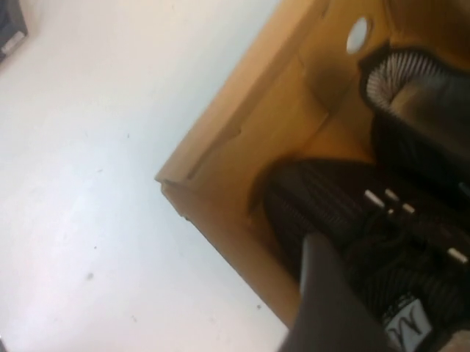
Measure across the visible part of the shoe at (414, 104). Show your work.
True size: about 8.3 cm
Edge pixels: (414, 49), (414, 178)
Apparent size = 178 - 49 = 129 px
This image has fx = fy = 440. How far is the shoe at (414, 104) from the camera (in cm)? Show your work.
Depth = focal length * true size / apparent size = 440 * 8.3 / 129 = 28.3 cm
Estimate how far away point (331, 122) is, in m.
0.374
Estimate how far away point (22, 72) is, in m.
0.669
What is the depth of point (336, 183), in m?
0.314
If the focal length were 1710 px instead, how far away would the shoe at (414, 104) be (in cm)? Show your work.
Depth = focal length * true size / apparent size = 1710 * 8.3 / 129 = 110.0 cm
